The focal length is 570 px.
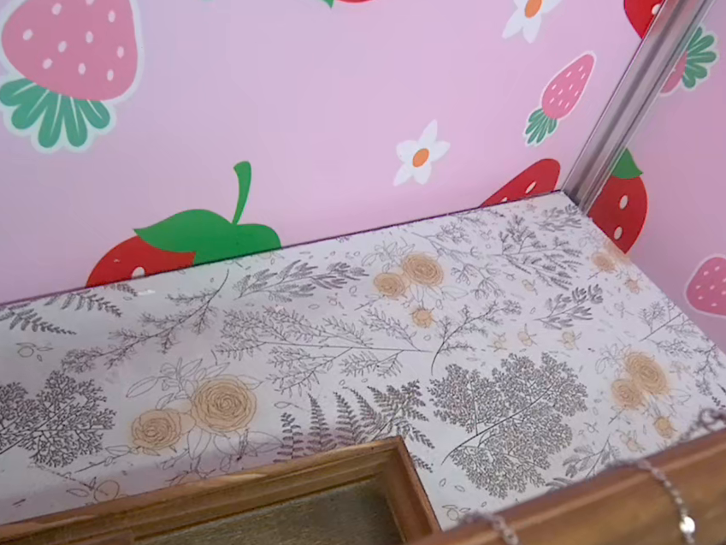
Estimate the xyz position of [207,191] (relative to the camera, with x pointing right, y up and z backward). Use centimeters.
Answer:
(-10.6, 5.0, -42.5)

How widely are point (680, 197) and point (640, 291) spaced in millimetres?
129

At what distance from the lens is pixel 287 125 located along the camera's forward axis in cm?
42.8

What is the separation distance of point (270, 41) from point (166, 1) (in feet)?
0.214

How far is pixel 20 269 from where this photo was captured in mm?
389

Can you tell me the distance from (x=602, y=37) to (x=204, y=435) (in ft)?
1.572

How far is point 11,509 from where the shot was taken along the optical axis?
295mm

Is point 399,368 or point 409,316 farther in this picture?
point 409,316

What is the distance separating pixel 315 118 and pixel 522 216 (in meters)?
0.254

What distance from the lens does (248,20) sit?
0.368 m

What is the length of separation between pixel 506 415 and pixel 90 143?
311mm

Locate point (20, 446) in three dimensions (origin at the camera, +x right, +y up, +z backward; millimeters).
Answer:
(-178, -88, -319)

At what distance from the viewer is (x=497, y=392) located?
1.356ft

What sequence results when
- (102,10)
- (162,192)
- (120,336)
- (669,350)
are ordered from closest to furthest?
1. (102,10)
2. (120,336)
3. (162,192)
4. (669,350)

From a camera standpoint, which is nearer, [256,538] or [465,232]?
[256,538]

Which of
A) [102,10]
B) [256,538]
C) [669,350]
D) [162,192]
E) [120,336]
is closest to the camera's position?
[256,538]

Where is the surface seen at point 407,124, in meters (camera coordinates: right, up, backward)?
(0.039, 0.111, -0.486)

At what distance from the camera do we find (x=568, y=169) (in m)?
0.656

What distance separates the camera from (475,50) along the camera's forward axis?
18.64 inches

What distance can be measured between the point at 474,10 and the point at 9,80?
11.99 inches

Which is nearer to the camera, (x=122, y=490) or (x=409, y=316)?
(x=122, y=490)

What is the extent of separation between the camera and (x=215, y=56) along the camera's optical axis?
37.1cm

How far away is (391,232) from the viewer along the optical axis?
51.4cm
